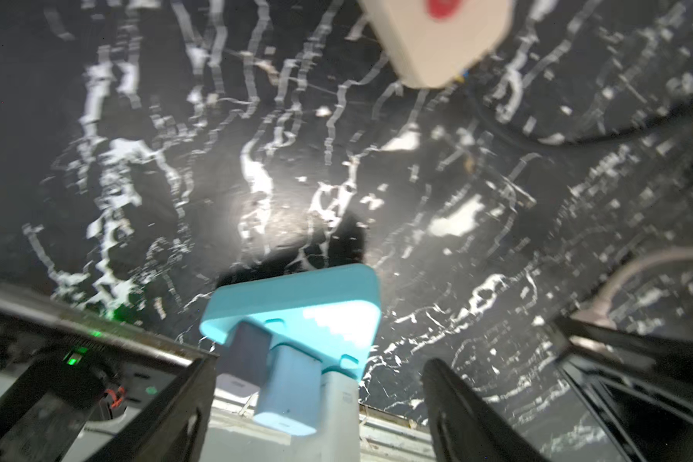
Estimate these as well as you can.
Which way should the end effector shift to line up with the beige power strip, left or right?
=> right
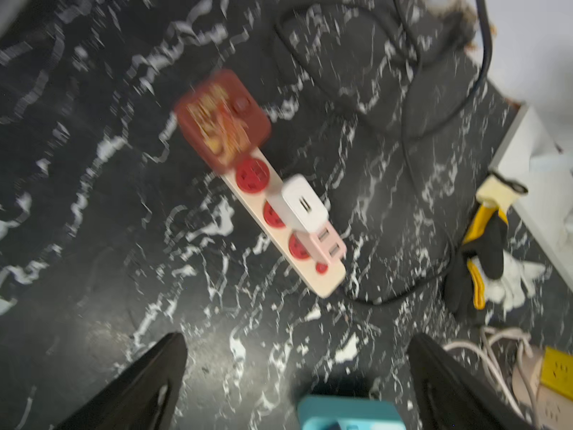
Which way should the end effector shift to line up with the beige power strip at (321, 282), left or right?
=> right
